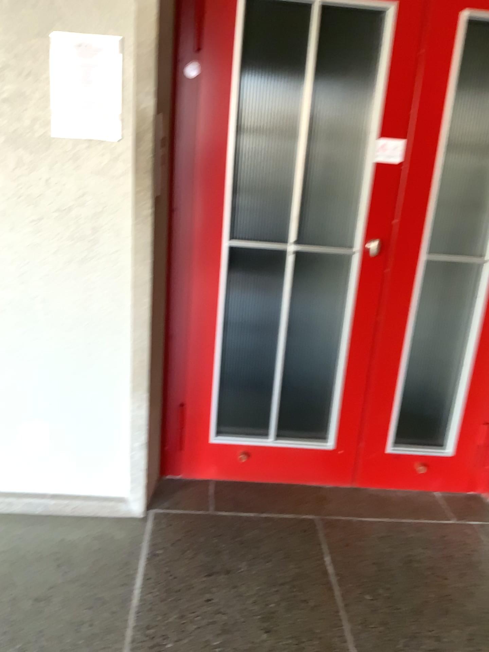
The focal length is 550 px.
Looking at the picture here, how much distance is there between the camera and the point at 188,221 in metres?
2.12

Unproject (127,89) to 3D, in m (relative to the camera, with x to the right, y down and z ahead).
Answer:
(-0.38, -0.75, 1.74)

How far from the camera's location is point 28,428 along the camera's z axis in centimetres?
208

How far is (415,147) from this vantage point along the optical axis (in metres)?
2.06

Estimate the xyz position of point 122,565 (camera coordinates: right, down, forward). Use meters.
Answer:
(-0.43, 0.84, 1.90)

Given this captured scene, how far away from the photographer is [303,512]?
7.49 feet

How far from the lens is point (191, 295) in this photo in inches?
87.1

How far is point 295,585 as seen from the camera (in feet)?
6.18

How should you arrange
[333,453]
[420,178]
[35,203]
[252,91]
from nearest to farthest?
[35,203]
[420,178]
[333,453]
[252,91]

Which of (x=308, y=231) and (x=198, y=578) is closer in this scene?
(x=198, y=578)

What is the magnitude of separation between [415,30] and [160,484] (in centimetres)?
202

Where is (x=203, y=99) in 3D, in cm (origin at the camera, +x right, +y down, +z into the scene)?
(-15, -82, 198)

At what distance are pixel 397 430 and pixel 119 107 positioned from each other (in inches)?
68.7

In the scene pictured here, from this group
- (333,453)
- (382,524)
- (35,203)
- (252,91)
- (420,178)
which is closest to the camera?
(35,203)

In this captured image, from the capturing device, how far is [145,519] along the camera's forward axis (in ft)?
7.04

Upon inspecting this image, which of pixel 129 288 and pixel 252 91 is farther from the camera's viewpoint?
pixel 252 91

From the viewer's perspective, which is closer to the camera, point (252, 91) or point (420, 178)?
point (420, 178)

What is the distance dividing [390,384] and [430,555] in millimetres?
679

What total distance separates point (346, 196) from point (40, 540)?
173cm

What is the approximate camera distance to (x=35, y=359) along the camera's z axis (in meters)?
2.00

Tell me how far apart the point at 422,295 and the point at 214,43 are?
1.28 meters

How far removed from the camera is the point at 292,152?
210 centimetres

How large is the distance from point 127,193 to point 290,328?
0.85 m
